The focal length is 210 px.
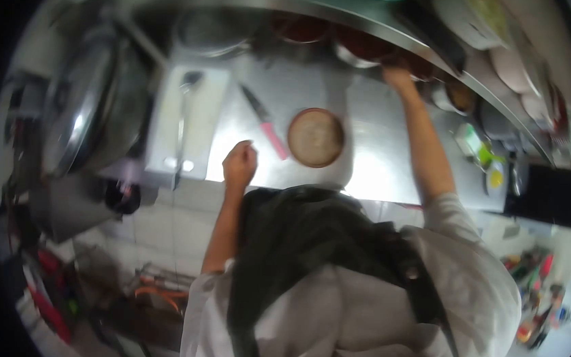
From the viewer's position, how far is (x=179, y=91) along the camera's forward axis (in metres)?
0.509

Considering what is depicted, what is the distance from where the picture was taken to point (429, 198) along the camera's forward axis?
0.325 metres

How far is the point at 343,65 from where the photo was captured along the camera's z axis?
58.5 centimetres

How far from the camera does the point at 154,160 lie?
58.4cm

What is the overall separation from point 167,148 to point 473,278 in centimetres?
71.8

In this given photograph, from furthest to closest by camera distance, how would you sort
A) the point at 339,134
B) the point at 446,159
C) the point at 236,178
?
the point at 339,134
the point at 236,178
the point at 446,159

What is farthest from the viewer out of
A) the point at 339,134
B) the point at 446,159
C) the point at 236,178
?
the point at 339,134

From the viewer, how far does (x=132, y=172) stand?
1029 millimetres

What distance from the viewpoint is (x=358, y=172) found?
6.082 ft

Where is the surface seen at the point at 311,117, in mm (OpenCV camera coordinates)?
(71, -171, 565)

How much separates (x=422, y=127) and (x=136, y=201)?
1569 millimetres

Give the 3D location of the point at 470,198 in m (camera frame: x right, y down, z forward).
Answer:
(0.918, 0.104, 0.741)

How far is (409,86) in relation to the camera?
380mm

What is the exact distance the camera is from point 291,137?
574 millimetres

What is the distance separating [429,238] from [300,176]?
0.432 meters

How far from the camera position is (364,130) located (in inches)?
63.01

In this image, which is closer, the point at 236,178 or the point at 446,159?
the point at 446,159

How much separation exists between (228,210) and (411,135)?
0.460m

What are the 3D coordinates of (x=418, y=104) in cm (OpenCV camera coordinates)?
(27.8, -16.1, 35.9)

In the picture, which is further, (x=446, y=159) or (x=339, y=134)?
(x=339, y=134)

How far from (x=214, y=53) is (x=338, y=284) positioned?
0.634m

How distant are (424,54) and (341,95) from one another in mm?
366
